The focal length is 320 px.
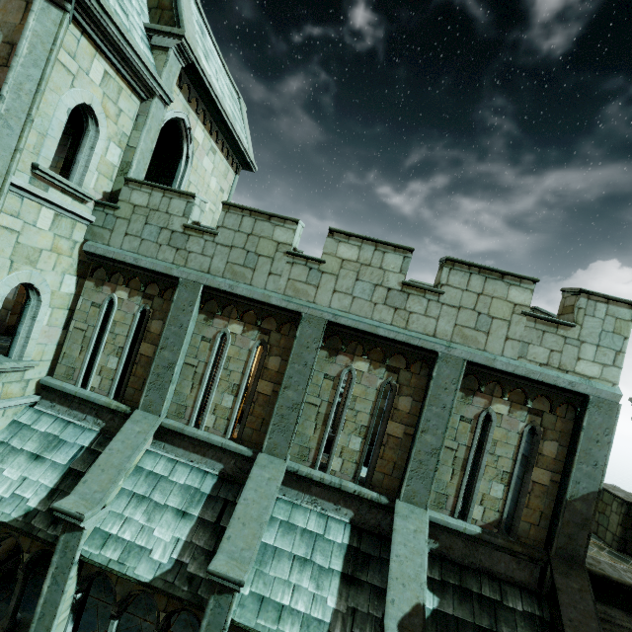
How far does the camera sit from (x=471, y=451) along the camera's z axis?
6992 mm

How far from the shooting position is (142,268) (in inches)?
316

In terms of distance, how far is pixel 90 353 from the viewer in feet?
26.8

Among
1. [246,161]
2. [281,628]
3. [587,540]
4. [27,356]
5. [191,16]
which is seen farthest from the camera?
[246,161]

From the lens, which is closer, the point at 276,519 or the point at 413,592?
the point at 413,592

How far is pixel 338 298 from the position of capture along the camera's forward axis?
24.4 ft

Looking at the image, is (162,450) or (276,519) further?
(162,450)

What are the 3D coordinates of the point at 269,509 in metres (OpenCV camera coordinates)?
(-0.96, 3.97, 6.49)

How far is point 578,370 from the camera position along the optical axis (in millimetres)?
6785

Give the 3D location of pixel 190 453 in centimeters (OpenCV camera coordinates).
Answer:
(-304, 332, 762)

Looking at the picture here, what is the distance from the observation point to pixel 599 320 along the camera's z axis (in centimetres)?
682

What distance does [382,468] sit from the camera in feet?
23.6

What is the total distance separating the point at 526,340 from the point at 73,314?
11338mm

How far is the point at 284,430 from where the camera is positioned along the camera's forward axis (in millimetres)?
7254

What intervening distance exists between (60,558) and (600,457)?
11036 millimetres

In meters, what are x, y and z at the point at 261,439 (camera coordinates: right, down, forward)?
(-1.31, 2.96, 7.54)

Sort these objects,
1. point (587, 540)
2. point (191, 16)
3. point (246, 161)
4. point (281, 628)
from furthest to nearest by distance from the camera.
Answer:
1. point (246, 161)
2. point (191, 16)
3. point (587, 540)
4. point (281, 628)

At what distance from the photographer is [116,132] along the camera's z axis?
834 cm

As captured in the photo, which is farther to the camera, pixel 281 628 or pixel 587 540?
pixel 587 540

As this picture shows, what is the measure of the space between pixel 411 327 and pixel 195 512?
624cm

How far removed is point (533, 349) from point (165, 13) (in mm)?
13468

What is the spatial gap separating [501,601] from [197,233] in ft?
34.1

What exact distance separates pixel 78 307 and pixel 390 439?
8604 millimetres
